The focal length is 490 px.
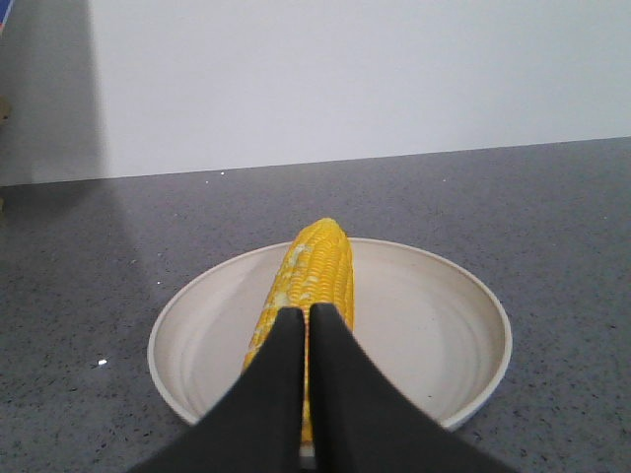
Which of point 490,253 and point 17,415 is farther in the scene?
point 490,253

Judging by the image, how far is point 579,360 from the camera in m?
0.271

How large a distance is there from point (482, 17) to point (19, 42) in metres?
0.573

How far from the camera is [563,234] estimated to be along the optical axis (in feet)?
1.349

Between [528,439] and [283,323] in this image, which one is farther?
[528,439]

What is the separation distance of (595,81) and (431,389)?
0.564 meters

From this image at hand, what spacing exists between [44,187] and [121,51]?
0.201m

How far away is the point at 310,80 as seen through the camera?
0.633 metres

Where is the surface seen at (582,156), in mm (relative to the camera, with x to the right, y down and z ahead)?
(337, -69, 597)

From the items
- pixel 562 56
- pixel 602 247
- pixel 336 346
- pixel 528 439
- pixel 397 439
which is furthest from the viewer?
pixel 562 56

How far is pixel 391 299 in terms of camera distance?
0.324 meters

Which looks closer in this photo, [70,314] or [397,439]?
[397,439]

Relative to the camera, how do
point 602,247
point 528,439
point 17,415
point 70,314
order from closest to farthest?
point 528,439 < point 17,415 < point 70,314 < point 602,247

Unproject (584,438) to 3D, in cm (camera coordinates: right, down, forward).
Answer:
(12.8, 10.3, 22.4)

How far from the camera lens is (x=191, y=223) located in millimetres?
493

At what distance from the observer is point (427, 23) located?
1.997 feet

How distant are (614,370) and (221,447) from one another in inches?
10.66

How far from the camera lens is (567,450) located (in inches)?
8.59

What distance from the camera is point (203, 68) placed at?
626 mm

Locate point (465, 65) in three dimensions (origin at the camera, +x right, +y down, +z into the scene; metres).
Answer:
(0.207, -0.189, 0.627)

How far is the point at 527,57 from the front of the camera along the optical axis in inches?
24.60

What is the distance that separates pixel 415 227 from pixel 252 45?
1.072 ft

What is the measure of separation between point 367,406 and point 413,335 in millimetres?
227
